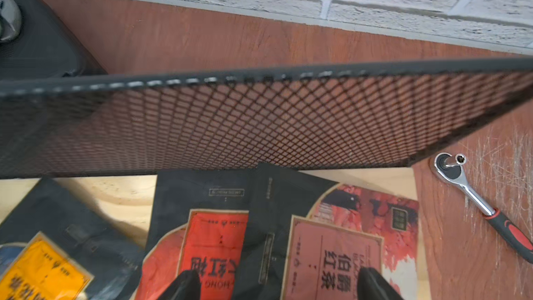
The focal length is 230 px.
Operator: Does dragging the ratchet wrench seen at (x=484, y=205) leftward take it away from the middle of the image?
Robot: no
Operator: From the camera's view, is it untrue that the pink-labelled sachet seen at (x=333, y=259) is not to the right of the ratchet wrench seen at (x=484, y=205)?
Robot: no
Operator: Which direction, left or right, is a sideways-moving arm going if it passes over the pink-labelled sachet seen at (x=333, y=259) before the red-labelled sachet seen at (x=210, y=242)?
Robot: left
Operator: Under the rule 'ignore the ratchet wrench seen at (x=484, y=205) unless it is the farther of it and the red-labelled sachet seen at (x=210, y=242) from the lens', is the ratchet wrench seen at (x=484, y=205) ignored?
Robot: no
